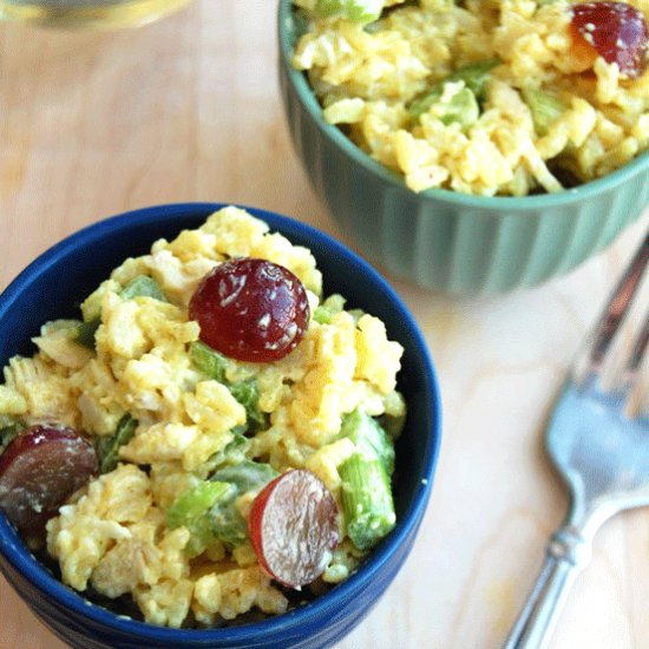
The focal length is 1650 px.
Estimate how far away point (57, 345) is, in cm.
32.0
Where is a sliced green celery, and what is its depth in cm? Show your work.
Location: (366, 500)
Opposite edges: (360, 454), (372, 546)
Span in the image = √((372 − 360)² + (546 − 454)²) = 93 px
Actual span ≈ 1.7 cm
Distance from the camera = focal length × actual span / span in the image = 1650 × 1.7 / 93 = 30.2 cm
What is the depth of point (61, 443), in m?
0.30
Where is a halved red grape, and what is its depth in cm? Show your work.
Location: (294, 528)
Opposite edges: (293, 587), (296, 469)
Span in the image = √((296 − 293)² + (587 − 469)²) = 118 px
Actual span ≈ 2.1 cm
Distance from the camera = focal length × actual span / span in the image = 1650 × 2.1 / 118 = 29.4 cm
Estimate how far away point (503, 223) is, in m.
0.34
